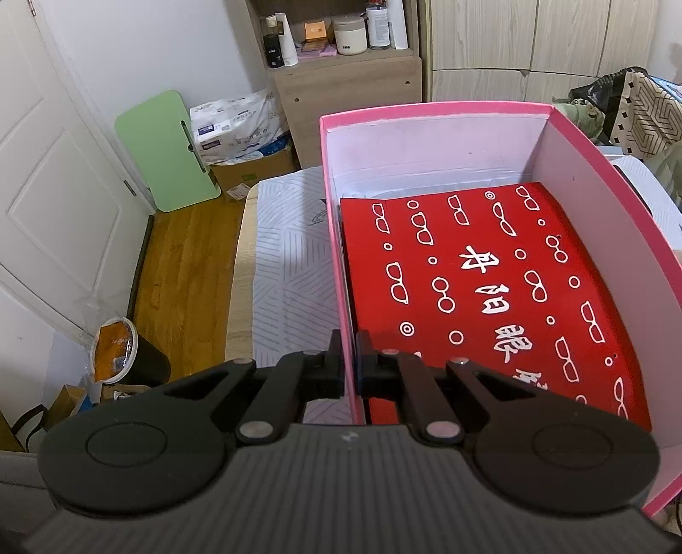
please estimate depth for pixel (518, 430)
Tell me briefly.
It's roughly 0.054 m from the lens.
how far pixel (137, 34) from pixel (417, 115)
Tell me briefly.
Best guess: 1.324 m.
What's the depth of pixel (553, 203) in this frame? Tell me briefly.
Somewhere near 0.253 m.
